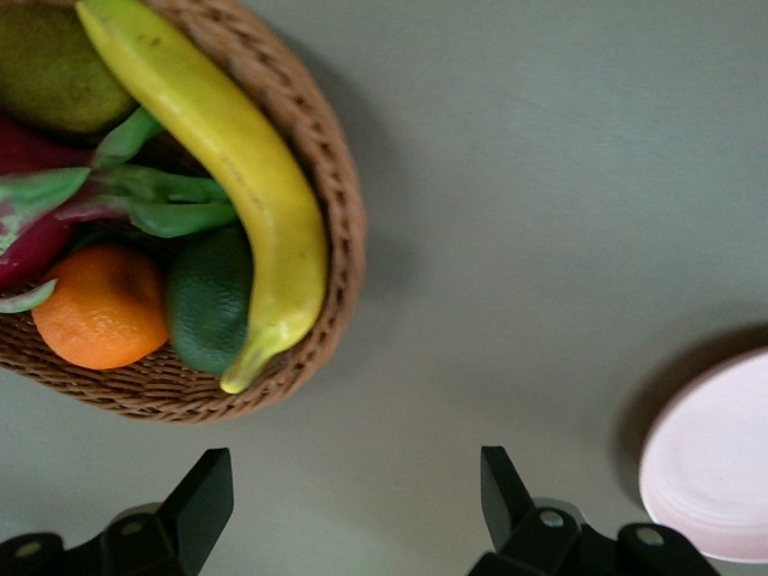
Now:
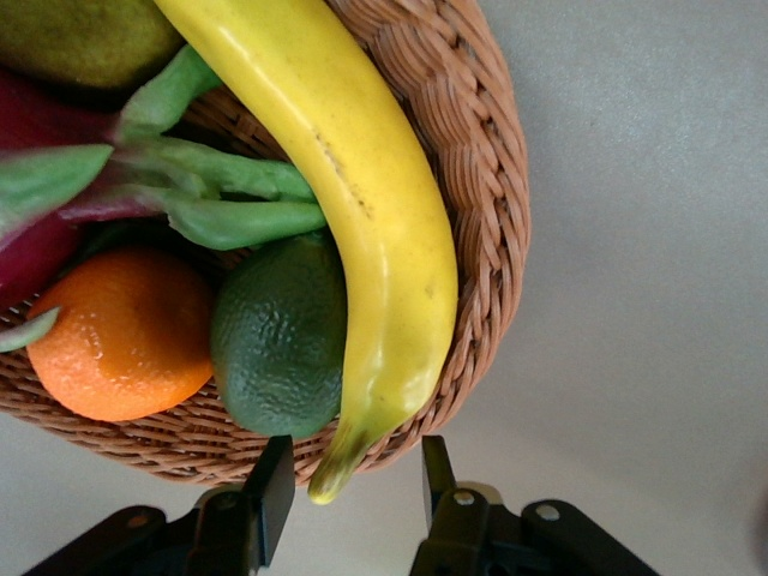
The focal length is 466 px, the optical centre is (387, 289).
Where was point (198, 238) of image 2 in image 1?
[151, 230]
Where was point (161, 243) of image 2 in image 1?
[129, 241]
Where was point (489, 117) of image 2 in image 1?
[326, 143]
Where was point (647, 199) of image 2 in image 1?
[476, 196]
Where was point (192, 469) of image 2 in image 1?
[154, 410]
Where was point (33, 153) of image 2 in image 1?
[42, 174]
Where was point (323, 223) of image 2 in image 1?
[236, 217]
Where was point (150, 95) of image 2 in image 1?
[117, 137]
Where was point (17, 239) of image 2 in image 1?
[29, 233]
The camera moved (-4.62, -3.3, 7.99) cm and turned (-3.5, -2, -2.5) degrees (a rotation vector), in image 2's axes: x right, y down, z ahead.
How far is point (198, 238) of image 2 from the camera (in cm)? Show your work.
In image 1: (151, 230)
Lens distortion: small
Corrected for the turn = (151, 230) rotated by (3.5, 2, 2.5) degrees = (172, 192)
Disparity in y = 192 - 238 = -46 px
Pixels from centre = 192 - 289 = -97 px
Depth = (focal length * move down - pixels from centre * move ahead) / disparity = (466 * (-3.3) - (-97) * 7.99) / (-46) = (-1537.8 - (-775.03)) / (-46) = -762.77 / (-46) = 16.6 cm
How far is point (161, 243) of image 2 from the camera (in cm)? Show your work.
In image 1: (129, 241)
Lens distortion: small
Corrected for the turn = (129, 241) rotated by (3.5, 2, 2.5) degrees = (151, 202)
Disparity in y = 202 - 243 = -41 px
Pixels from centre = 202 - 289 = -87 px
Depth = (focal length * move down - pixels from centre * move ahead) / disparity = (466 * (-3.3) - (-87) * 7.99) / (-41) = (-1537.8 - (-695.13)) / (-41) = -842.67 / (-41) = 20.6 cm
